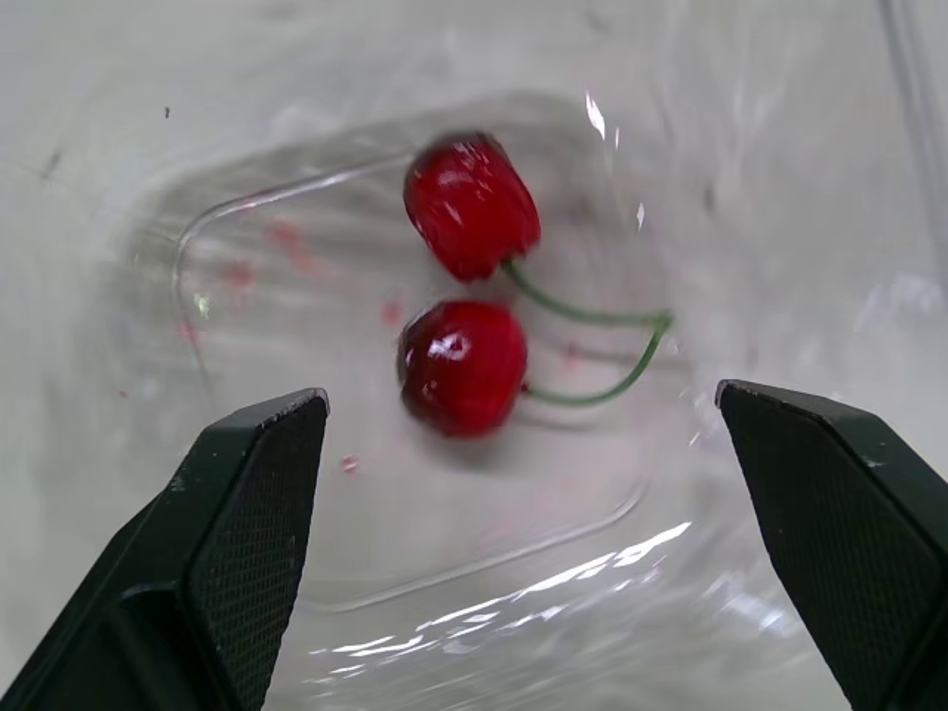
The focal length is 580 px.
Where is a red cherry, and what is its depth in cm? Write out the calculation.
Position in the image: (468, 203)
Opposite edges: (433, 145), (502, 260)
Span in the image = sqrt((502 - 433)^2 + (260 - 145)^2) = 134 px
Actual span ≈ 3.0 cm
Distance = focal length * actual span / span in the image = 580 * 3.0 / 134 = 13.0 cm
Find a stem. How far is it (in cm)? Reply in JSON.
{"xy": [571, 311], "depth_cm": 13.9}
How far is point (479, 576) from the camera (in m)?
0.140
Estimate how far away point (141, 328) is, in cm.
13.4
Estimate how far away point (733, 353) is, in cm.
14.1
